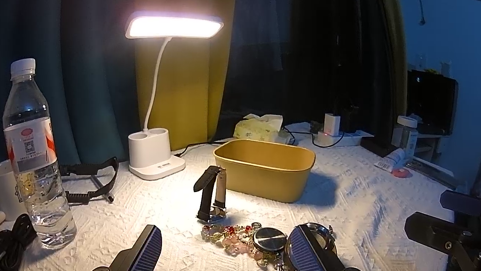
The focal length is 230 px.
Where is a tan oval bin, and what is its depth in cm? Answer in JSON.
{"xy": [274, 171], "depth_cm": 31.5}
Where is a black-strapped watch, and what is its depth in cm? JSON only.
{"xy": [82, 170], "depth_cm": 38.3}
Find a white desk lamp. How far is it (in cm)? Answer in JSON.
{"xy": [151, 158], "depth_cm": 43.4}
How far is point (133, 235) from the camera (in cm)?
25.5
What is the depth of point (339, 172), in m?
0.427
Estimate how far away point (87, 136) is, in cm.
41.8
